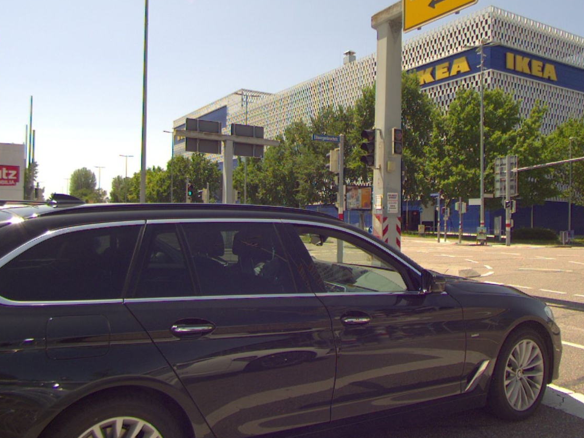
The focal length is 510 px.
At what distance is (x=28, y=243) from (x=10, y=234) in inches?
3.2

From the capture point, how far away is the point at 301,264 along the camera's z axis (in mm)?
4463

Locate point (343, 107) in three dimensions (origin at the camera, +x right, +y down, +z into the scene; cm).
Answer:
(761, -1595, 7670)

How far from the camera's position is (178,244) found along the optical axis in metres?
2.44

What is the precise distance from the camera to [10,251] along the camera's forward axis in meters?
2.16

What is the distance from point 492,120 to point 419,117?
10.6 metres

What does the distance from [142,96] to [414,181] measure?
40.4m

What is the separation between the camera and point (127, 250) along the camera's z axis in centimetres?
240

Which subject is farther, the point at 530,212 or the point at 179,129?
the point at 530,212

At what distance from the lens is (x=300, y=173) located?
244ft

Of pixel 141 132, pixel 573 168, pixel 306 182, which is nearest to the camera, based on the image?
pixel 141 132

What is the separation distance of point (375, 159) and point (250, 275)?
805 centimetres

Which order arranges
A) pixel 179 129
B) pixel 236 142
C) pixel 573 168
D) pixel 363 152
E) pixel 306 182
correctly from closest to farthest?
pixel 363 152, pixel 179 129, pixel 236 142, pixel 573 168, pixel 306 182

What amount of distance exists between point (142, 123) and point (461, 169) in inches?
1449

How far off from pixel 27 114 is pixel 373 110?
4017 centimetres

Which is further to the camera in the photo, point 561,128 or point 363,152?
point 561,128

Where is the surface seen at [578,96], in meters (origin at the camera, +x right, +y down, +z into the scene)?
(43.77, -18.03, 80.85)

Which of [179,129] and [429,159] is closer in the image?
[179,129]

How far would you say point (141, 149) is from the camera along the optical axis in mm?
22792

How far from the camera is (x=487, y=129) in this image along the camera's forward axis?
190ft

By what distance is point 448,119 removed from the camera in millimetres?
54724

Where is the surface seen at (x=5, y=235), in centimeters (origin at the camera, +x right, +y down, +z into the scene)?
(-125, 7, 216)

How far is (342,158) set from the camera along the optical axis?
68.9 meters
